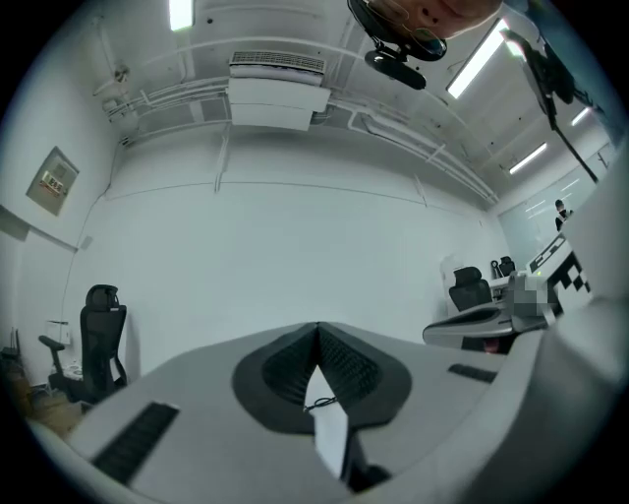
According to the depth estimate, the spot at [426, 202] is 1.8 m from the camera.
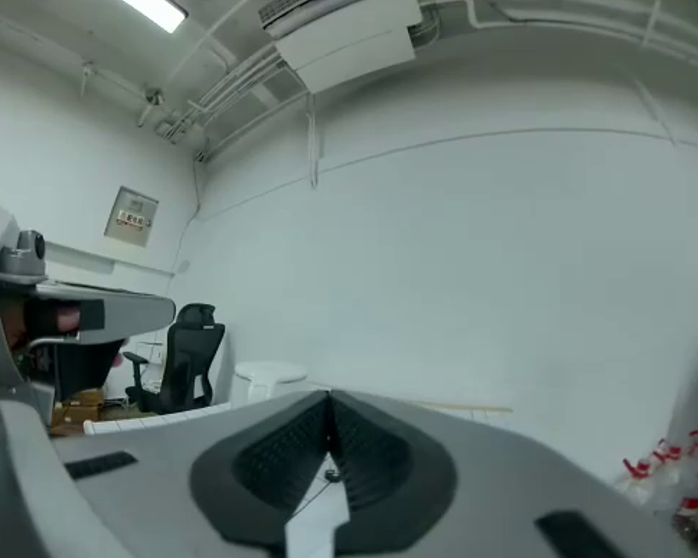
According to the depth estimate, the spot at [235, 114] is 1.8 m from the camera.
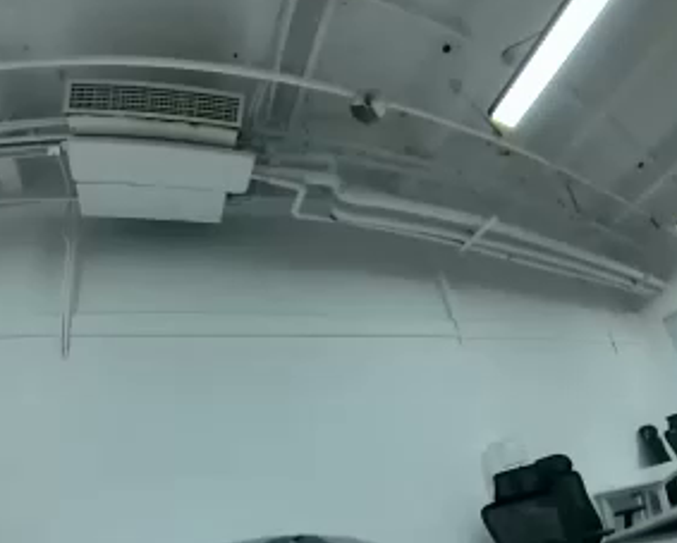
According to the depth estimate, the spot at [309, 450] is 1.6 m from the camera.
